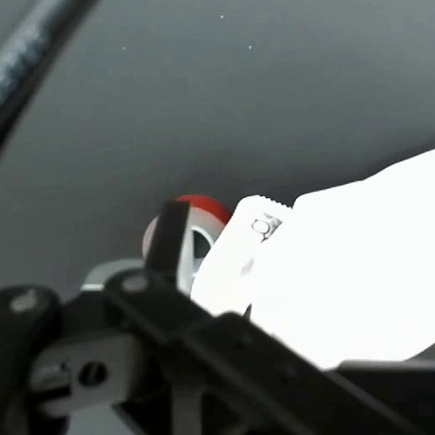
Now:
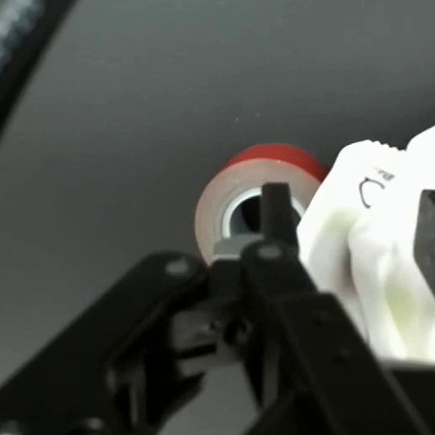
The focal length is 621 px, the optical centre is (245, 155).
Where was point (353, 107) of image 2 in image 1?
[248, 174]
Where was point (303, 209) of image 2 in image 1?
[212, 244]
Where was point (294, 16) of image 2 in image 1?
[213, 115]
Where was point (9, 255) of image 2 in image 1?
[11, 262]
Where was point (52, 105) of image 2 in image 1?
[49, 161]
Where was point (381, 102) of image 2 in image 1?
[266, 171]
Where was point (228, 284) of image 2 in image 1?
on the gripper
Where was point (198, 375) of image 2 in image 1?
on the gripper
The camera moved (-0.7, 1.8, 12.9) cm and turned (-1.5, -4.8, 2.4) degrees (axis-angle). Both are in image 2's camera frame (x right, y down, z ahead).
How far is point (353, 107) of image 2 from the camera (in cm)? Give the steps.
Same point in image 1: (248, 174)
Lens distortion: small
Corrected for the turn = (248, 174) rotated by (1.5, 4.8, -2.4) degrees = (301, 157)
Disparity in x = 301 - 353 = -52 px
Pixels from centre = 301 - 245 = 56 px
Depth = (focal length * move right - pixels from centre * move ahead) / disparity = (621 * (-0.7) - 56 * 12.9) / (-52) = (-434.7 - 722.4) / (-52) = -1157.1 / (-52) = 22.3 cm
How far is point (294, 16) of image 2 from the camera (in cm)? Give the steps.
Same point in image 1: (213, 115)
Lens distortion: small
Corrected for the turn = (213, 115) rotated by (1.5, 4.8, -2.4) degrees = (263, 99)
Disparity in y = 99 - 16 = 83 px
Pixels from centre = 99 - 155 = -56 px
Depth = (focal length * move down - pixels from centre * move ahead) / disparity = (621 * 1.8 - (-56) * 12.9) / 83 = (1117.8 - (-722.4)) / 83 = 1840.2 / 83 = 22.2 cm
